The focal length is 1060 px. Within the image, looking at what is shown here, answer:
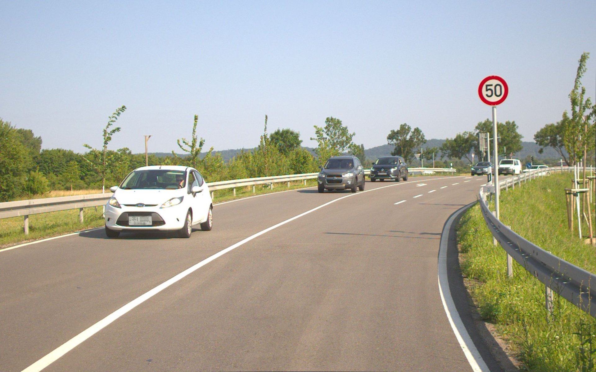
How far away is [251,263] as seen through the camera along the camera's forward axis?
52.1ft

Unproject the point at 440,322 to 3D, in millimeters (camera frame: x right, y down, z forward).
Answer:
(1405, 1352, 10327)

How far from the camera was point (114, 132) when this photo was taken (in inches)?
1577

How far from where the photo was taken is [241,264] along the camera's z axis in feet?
51.9

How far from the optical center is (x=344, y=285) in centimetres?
1324

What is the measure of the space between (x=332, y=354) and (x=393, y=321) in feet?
6.20

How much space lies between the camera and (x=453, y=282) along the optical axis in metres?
13.7

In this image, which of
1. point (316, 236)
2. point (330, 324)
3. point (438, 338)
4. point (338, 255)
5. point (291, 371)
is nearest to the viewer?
point (291, 371)

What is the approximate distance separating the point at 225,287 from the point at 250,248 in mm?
5618

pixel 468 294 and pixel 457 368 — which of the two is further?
pixel 468 294

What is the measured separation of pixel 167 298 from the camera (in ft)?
38.6

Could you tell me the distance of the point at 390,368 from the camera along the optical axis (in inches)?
312

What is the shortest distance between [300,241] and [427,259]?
3.90 meters

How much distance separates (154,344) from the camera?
8.84 meters

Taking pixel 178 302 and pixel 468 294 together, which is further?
pixel 468 294

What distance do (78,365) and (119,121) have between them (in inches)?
1287

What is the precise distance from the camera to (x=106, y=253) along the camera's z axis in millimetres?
17492

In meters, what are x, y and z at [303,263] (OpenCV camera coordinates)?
(0.11, 1.21, 16.01)

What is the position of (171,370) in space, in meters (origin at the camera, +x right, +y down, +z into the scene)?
(-0.91, 1.37, 7.75)

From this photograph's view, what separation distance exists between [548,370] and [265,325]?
3224 millimetres

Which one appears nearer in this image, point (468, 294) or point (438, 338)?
point (438, 338)

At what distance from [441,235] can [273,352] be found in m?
13.9

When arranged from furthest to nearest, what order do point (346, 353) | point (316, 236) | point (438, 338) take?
1. point (316, 236)
2. point (438, 338)
3. point (346, 353)
